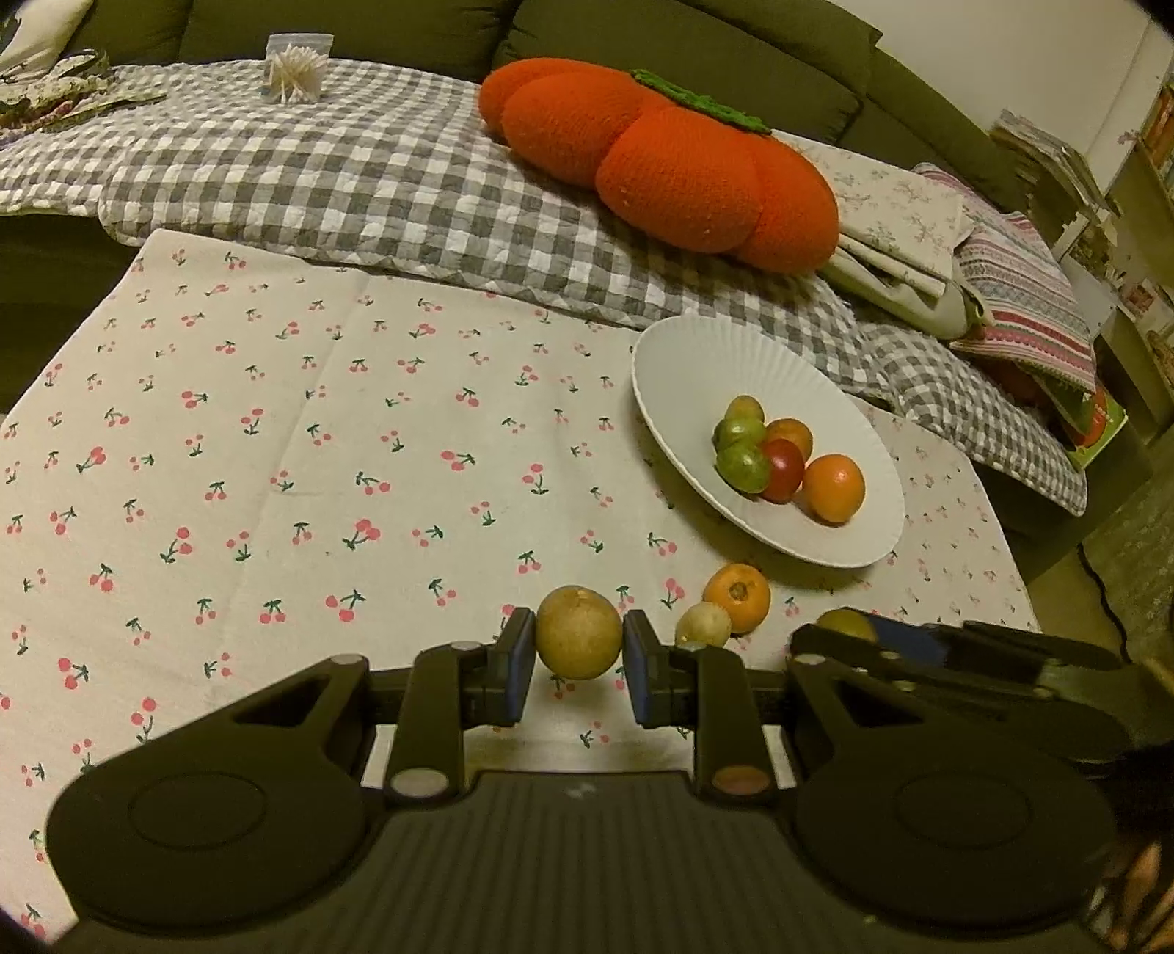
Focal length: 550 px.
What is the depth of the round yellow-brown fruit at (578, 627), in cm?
15.8
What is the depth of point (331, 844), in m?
0.047
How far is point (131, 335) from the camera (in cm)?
24.5
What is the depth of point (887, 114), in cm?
71.2
